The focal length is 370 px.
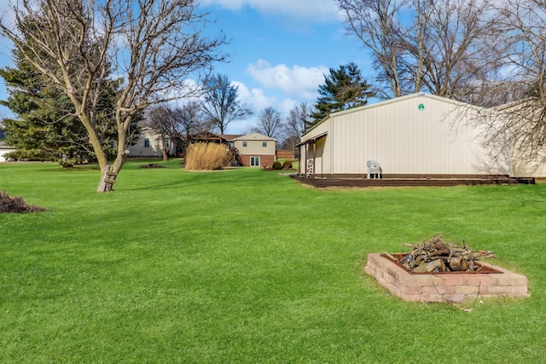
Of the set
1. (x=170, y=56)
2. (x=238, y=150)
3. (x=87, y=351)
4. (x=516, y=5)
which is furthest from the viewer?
(x=238, y=150)

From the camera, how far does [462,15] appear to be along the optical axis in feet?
72.9

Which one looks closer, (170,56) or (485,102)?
(485,102)

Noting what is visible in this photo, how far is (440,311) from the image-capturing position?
3223 mm

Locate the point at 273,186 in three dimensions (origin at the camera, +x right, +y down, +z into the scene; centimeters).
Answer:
(2, 18, 1553)

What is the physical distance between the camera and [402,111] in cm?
1524

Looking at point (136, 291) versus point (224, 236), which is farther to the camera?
point (224, 236)

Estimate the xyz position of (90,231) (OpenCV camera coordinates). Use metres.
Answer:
(-3.15, 0.85, 6.43)

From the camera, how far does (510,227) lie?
6.68m

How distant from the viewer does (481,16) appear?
32.2 feet

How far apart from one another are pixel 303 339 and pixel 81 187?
1413 centimetres

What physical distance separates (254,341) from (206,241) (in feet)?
10.2

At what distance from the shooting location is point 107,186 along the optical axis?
1326 centimetres

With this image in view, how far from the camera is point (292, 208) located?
924cm

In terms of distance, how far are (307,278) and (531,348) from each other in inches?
83.5

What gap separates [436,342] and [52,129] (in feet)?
93.5

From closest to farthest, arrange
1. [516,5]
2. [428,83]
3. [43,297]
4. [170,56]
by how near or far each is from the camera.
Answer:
1. [43,297]
2. [516,5]
3. [170,56]
4. [428,83]

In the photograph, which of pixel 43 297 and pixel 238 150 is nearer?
pixel 43 297

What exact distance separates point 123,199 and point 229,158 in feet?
73.9

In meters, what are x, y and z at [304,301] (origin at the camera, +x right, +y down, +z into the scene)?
(0.29, 1.13, 3.54)

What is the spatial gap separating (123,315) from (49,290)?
1.12 metres

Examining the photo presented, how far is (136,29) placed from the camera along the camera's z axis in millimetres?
12867

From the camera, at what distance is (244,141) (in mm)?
41750
